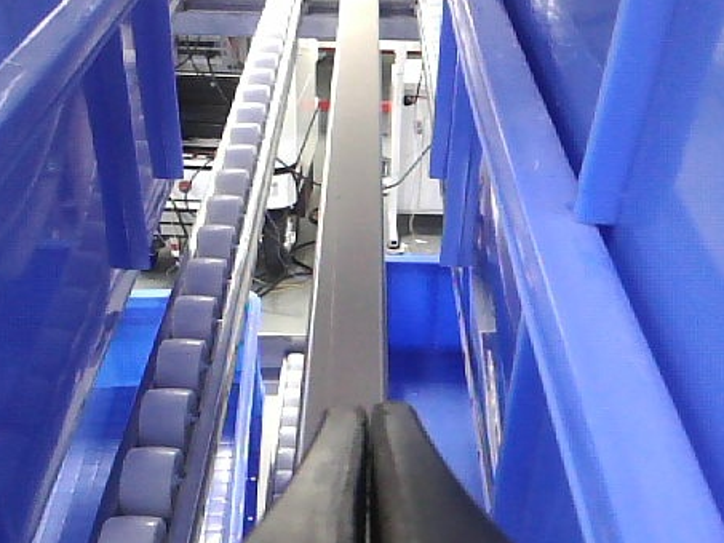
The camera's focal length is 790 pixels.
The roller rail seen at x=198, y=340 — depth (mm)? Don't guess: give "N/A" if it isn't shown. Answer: 395 mm
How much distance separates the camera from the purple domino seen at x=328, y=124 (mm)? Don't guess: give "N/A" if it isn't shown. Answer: N/A
